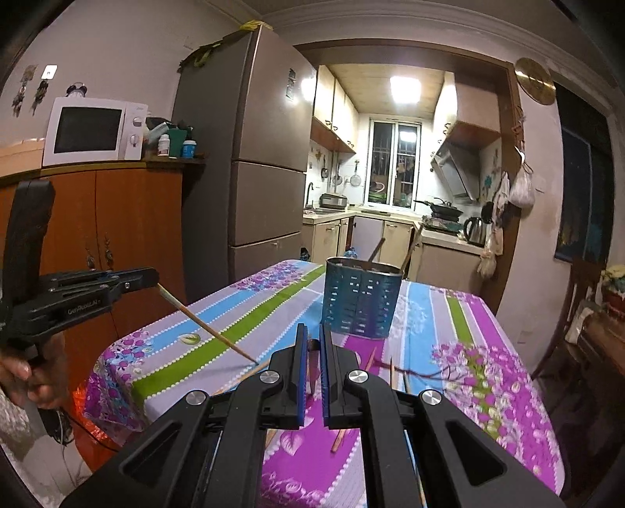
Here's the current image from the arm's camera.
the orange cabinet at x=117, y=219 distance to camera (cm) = 65.1
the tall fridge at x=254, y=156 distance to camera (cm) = 91.6
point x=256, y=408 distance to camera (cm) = 6.3
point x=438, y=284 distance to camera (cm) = 157.7
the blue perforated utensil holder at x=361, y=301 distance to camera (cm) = 45.4
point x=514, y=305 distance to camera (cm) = 112.0
